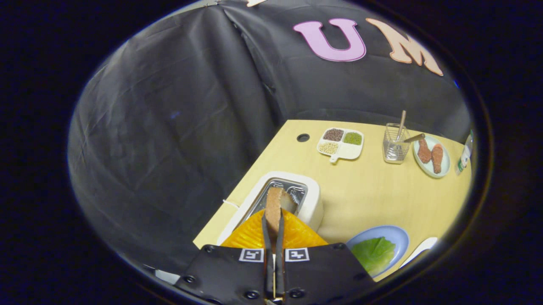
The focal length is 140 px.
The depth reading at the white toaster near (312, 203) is 180 millimeters.
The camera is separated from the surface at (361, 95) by 540 millimeters.
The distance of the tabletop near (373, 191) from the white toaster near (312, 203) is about 251 millimeters.
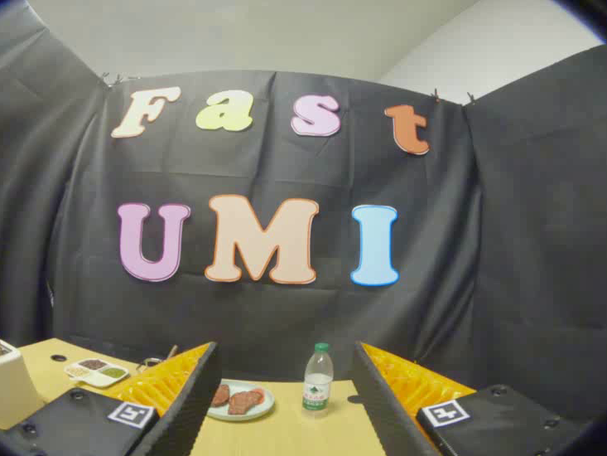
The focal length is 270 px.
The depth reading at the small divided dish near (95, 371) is 472 millimeters.
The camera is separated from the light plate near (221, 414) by 435 millimeters.
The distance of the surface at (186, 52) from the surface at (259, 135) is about 1776 millimeters.
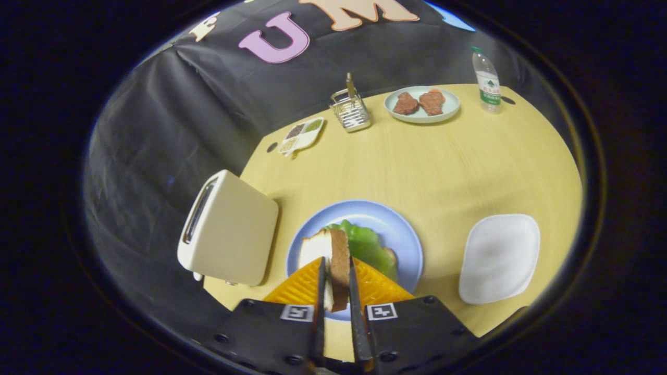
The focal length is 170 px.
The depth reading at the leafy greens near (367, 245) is 202 millimeters.
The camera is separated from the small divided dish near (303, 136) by 509 millimeters.
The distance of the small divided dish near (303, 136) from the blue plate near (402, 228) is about 440 millimeters.
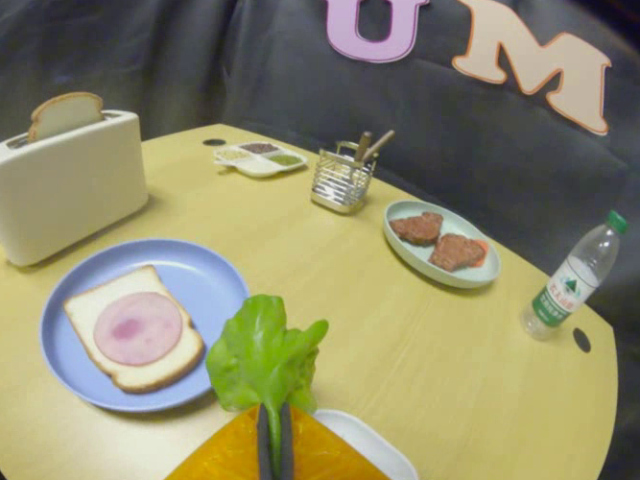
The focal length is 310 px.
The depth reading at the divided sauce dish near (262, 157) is 621 millimeters.
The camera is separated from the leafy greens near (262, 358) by 140 millimeters.
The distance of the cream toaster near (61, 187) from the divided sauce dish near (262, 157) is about 410 millimeters.
